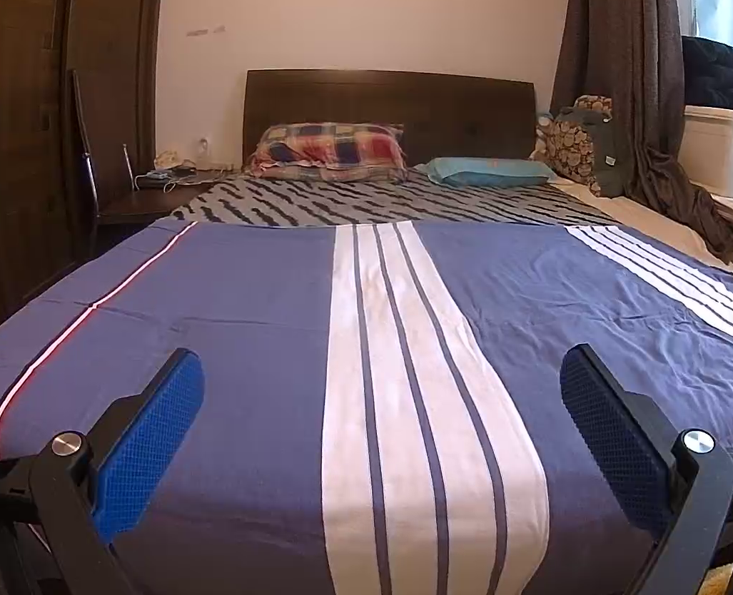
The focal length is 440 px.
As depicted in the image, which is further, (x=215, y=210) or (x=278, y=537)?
(x=215, y=210)

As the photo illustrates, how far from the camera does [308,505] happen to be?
34.9 centimetres

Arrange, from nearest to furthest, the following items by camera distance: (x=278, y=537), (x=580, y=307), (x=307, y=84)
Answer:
(x=278, y=537) → (x=580, y=307) → (x=307, y=84)

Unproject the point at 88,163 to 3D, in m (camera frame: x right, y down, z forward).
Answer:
(-1.077, -0.467, 1.391)

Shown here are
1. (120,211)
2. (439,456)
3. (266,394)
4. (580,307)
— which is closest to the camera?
(439,456)

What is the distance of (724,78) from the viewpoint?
1.091 m

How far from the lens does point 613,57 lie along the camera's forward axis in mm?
1441

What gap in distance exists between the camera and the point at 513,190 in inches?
65.52

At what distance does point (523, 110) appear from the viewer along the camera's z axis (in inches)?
78.03

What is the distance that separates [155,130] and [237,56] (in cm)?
60.4

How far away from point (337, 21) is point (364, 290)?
1.735m

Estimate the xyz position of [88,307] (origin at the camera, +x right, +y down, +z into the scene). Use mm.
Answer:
(-448, 32, 610)

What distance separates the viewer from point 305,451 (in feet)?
1.305

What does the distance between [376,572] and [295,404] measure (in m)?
0.197

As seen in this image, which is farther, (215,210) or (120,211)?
(120,211)

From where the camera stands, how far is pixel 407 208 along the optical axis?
132.4cm

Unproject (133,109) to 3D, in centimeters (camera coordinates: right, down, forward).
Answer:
(-119.0, -89.2, 183.6)

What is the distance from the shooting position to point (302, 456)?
1.284ft

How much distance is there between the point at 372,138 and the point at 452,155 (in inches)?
20.18

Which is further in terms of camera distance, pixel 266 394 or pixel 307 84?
pixel 307 84

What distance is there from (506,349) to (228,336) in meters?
0.375

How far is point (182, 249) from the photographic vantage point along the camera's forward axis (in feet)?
2.970

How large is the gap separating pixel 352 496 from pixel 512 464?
148 millimetres
